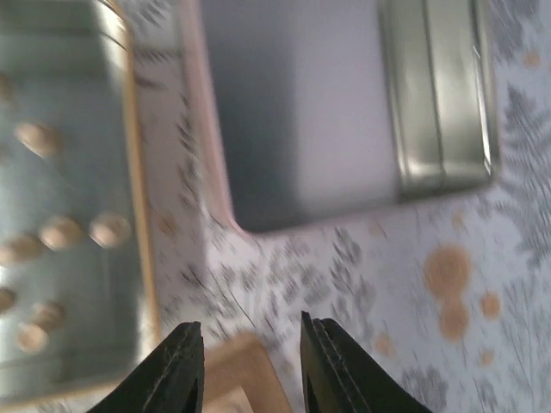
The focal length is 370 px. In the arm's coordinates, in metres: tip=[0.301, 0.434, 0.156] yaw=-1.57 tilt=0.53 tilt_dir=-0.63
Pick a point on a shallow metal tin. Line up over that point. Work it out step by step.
Shallow metal tin: at (54, 43)
Spot straight below the gripper: (188, 260)
Gap right in the image ≈ -0.073 m
Gap up in the image ≈ 0.125 m
Image right, in the arm's axes = (cos(yaw), sin(yaw)) = (cos(-1.57), sin(-1.57)) = (0.001, -1.000)
Image up, in the arm's axes = (-sin(yaw), cos(yaw)) = (1.000, 0.001)
Move = gap right × image right + gap up × image up = -0.073 × (0.001, -1.000) + 0.125 × (1.000, 0.001) = (0.125, 0.073) m
New position = tip + move = (0.301, 0.434) + (0.125, 0.073) = (0.426, 0.507) m
Distance to move = √(0.125² + 0.073²) = 0.145 m
Lined up already (within 0.02 m)? 0.145 ≥ 0.02, so no
